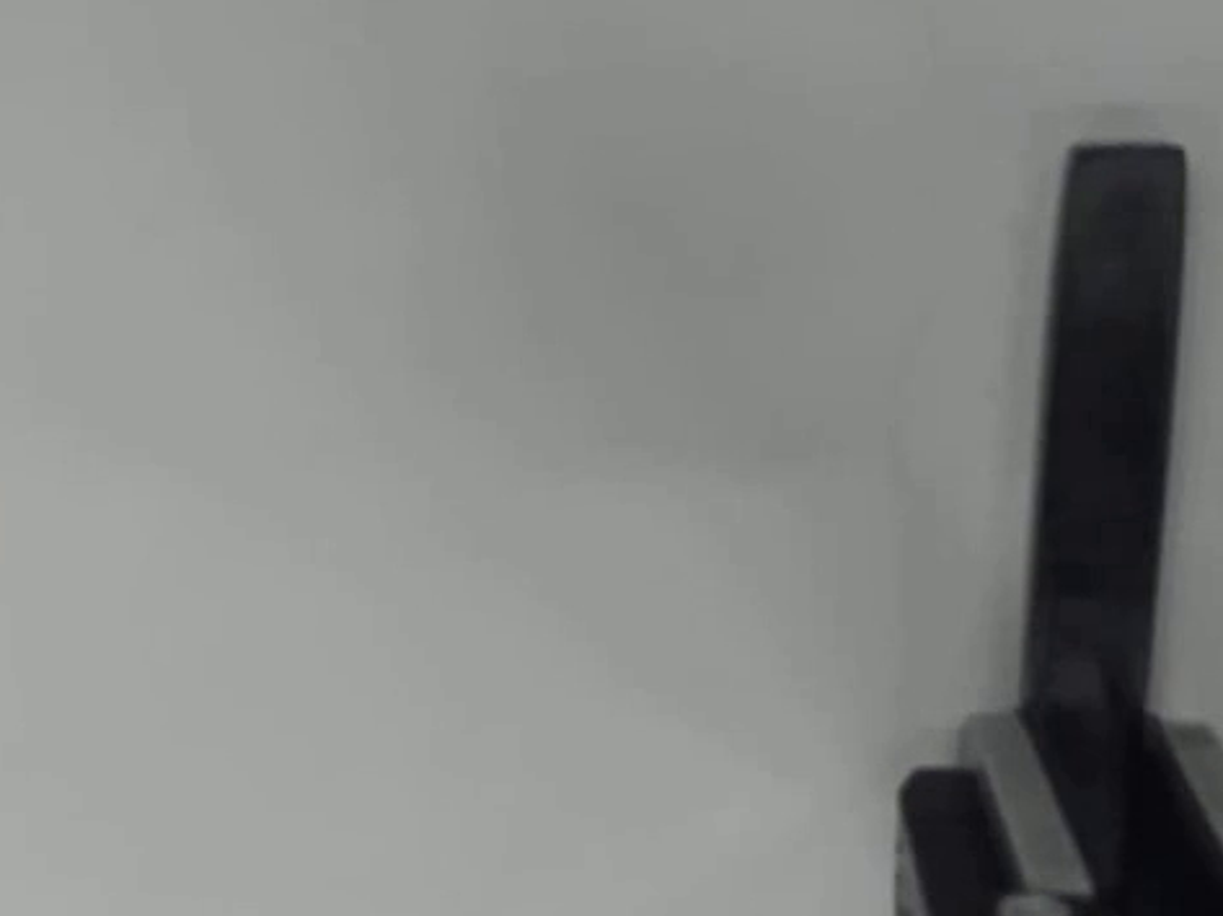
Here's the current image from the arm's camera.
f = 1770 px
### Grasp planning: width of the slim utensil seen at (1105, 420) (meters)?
approx. 0.012 meters

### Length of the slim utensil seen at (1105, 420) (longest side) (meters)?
approx. 0.053 meters

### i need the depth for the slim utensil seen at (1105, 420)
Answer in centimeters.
approx. 15.9 centimeters

